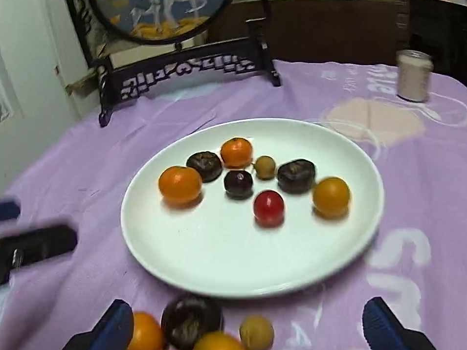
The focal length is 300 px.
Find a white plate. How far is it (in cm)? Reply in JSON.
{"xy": [215, 262], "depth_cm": 25.7}
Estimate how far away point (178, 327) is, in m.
0.196
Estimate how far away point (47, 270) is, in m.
0.271
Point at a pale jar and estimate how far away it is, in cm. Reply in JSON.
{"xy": [414, 75], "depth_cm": 42.9}
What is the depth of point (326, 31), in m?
1.020
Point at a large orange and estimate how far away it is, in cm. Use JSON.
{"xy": [180, 185], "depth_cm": 28.9}
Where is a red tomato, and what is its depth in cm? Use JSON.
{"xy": [268, 207], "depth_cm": 26.6}
